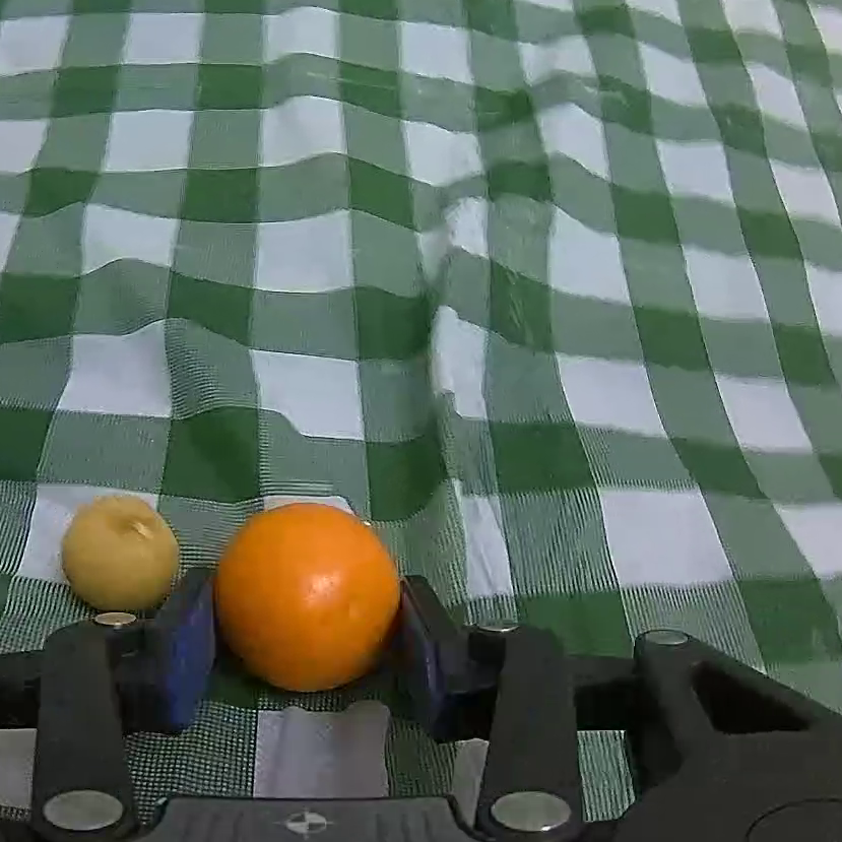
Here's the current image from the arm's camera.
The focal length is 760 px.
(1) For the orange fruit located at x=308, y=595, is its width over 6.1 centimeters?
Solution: nope
